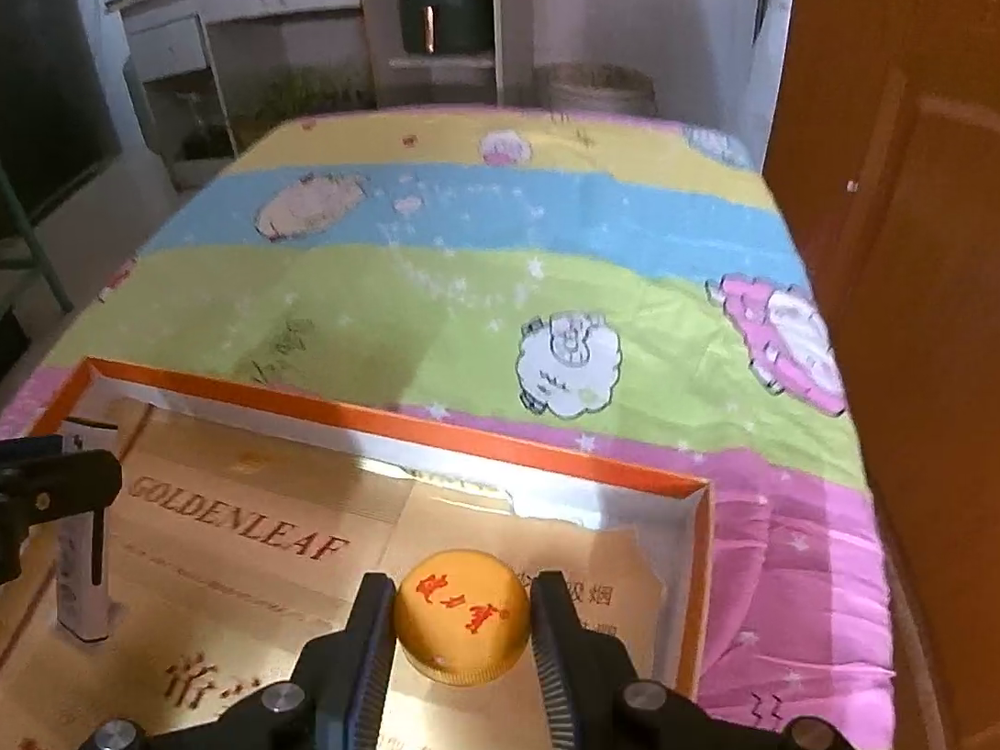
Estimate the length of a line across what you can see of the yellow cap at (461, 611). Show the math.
Physical span ~ 3.0 cm
Endpoints: (461, 550), (461, 685)
Span in the image = 685 - 550 = 135 px
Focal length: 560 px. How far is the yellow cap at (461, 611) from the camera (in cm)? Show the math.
Distance = focal length * physical span / span in the image = 560 * 3.0 / 135 = 12.4 cm
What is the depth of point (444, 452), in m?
0.21
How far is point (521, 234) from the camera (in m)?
0.34
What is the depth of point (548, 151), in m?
0.42
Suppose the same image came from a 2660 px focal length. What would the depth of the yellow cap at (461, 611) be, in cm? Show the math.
Distance = focal length * physical span / span in the image = 2660 * 3.0 / 135 = 59.1 cm
